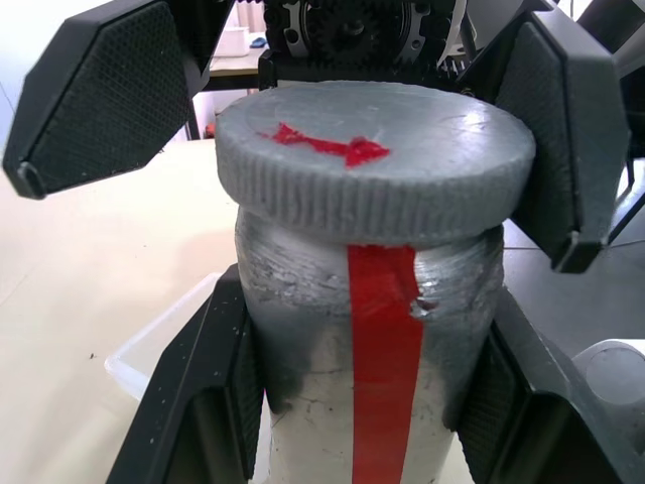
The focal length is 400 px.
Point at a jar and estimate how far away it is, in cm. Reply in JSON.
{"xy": [374, 334], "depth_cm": 5.8}
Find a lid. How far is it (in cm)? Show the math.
Location: (376, 152)
Endpoints: (218, 157), (529, 169)
Size in the image = √((529 − 218)² + (169 − 157)²) = 311 px
Real size ≈ 4.5 cm
Distance = focal length × real size ÷ size in the image = 400 × 4.5 ÷ 311 = 5.8 cm
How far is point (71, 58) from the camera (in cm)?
6.0
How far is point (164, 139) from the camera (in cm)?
8.2
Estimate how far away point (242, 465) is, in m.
0.07
